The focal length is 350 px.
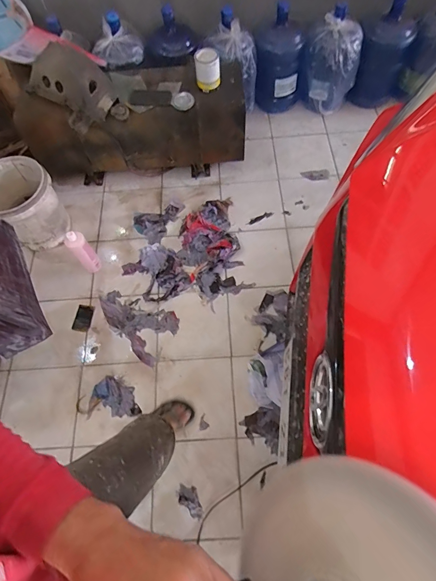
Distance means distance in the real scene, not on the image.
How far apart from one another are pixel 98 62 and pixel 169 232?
2.802 feet

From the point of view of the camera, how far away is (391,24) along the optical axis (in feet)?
5.39

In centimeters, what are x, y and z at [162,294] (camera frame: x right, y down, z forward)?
(-23.4, 1.7, 147.1)

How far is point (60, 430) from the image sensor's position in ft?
4.08

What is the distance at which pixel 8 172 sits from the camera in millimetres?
1443

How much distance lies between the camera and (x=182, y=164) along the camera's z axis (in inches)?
66.46

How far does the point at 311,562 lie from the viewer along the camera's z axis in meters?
0.32

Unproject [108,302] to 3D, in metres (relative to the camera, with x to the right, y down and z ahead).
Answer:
(-0.466, 0.052, 1.473)

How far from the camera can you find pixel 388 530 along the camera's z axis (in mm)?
296

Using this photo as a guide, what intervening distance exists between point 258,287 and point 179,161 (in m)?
0.73

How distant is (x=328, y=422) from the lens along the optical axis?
0.49m

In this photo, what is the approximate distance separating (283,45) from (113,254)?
133.7 centimetres

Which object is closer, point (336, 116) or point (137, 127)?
point (137, 127)

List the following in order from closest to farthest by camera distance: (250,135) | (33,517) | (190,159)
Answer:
(33,517), (190,159), (250,135)

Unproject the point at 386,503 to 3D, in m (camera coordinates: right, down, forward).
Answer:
(0.148, 0.187, 0.304)

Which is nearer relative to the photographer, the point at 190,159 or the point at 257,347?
the point at 257,347

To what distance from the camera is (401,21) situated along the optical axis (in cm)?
163.7

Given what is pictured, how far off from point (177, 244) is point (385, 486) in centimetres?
137.5

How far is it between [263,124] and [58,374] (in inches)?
62.97

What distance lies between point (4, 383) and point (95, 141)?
107.0 cm

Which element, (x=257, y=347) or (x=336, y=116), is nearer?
(x=257, y=347)

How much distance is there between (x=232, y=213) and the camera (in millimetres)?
1645

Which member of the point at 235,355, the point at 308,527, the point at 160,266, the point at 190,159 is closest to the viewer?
the point at 308,527
